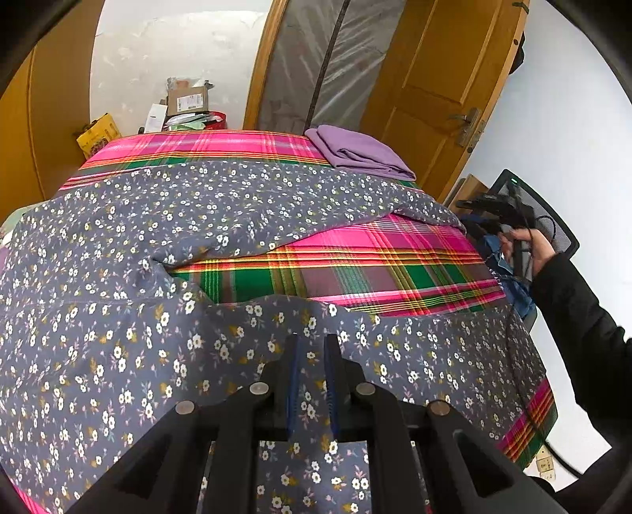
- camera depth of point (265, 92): 1.17 m
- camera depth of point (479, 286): 0.31 m
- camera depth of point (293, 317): 0.18 m
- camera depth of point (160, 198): 0.25 m
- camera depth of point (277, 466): 0.12 m
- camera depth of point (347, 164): 0.44 m
